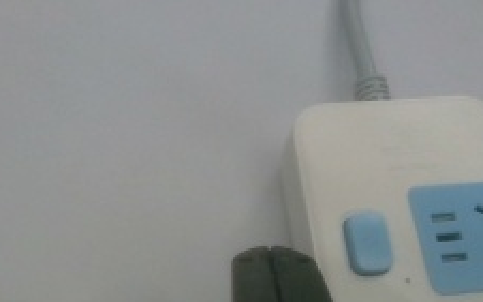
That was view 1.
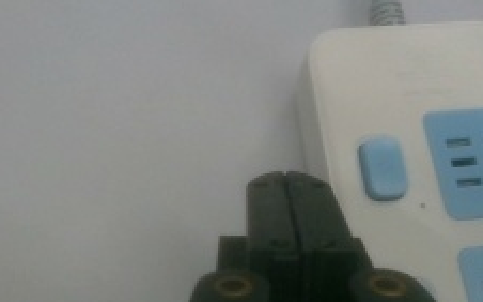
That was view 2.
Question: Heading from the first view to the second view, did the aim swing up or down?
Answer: down

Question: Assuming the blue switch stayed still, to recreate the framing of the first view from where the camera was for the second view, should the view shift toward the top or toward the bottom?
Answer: toward the top

